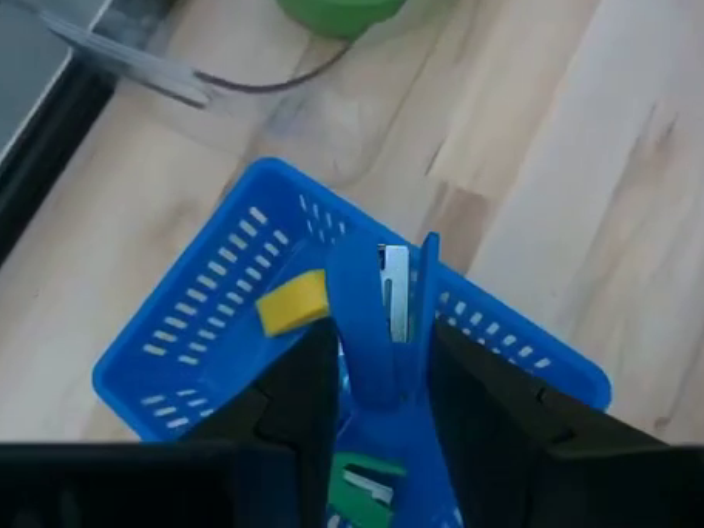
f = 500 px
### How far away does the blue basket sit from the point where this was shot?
23.5 cm

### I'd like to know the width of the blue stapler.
2.0 cm

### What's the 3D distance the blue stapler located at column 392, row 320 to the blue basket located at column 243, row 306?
14.0 cm

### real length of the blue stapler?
3.8 cm

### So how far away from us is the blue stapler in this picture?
10.7 cm

